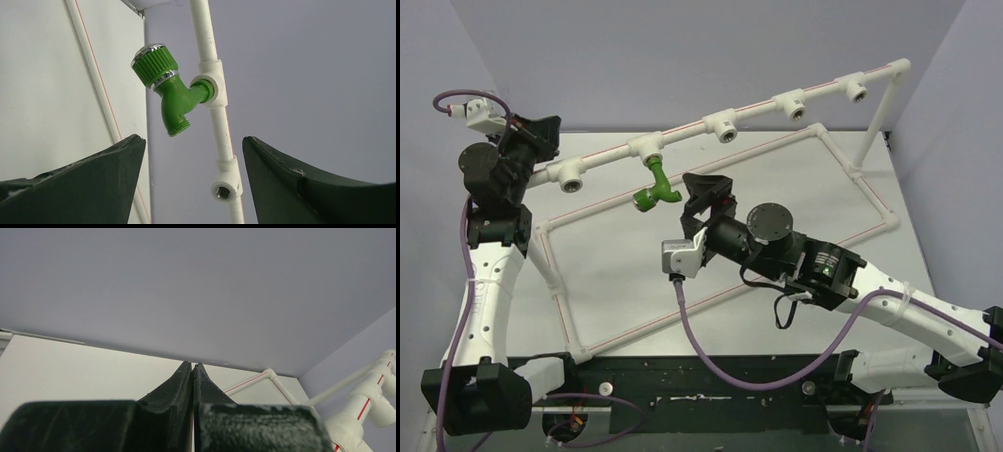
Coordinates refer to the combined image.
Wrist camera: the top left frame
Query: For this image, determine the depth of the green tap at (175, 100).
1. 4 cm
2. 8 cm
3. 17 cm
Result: 3.
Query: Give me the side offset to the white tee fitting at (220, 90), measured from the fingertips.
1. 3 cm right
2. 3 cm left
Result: 1.
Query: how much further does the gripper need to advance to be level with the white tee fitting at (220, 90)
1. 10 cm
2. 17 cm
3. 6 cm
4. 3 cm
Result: 1.
